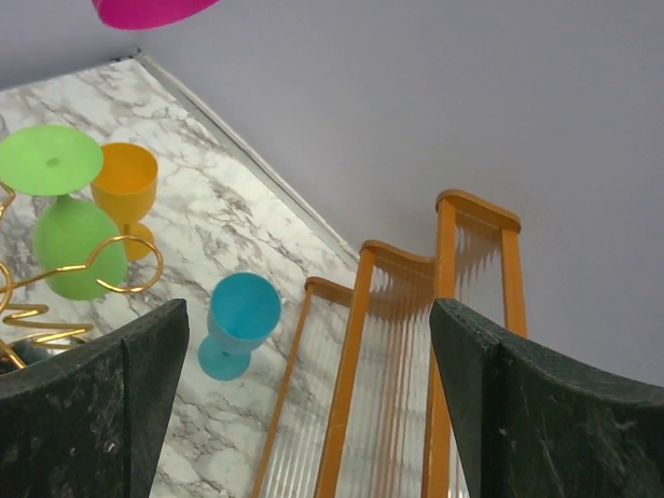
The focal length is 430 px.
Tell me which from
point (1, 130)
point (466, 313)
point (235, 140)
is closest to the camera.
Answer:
point (466, 313)

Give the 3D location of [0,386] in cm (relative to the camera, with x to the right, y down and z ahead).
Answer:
(-5.9, 2.5, 7.5)

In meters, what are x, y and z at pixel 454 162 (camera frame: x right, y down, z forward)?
(0.170, -0.120, 0.590)

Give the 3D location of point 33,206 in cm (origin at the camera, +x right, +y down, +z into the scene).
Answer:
(-44.4, -6.4, 62.3)

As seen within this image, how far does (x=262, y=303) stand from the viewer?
1.696 ft

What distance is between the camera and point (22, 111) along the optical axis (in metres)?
0.70

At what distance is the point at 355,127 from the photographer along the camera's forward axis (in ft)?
2.19

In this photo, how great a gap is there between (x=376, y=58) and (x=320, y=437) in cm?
53.0

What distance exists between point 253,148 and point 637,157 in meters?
0.63

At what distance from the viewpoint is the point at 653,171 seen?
0.45 meters

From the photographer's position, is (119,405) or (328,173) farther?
(328,173)

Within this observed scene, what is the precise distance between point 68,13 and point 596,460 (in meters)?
0.97

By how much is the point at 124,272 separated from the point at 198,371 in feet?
0.62

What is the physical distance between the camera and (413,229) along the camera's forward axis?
2.280 feet

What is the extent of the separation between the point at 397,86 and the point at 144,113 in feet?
1.62

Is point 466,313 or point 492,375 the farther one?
point 466,313

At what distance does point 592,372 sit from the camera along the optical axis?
0.08 m

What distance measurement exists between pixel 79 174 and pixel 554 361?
1.166 ft

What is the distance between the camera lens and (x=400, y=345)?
71.2 centimetres

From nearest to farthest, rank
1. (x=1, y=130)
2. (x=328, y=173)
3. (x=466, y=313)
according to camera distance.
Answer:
(x=466, y=313), (x=1, y=130), (x=328, y=173)

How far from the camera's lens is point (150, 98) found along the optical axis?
824 millimetres

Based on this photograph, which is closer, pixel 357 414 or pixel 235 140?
pixel 357 414

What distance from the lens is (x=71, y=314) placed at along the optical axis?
0.56 m
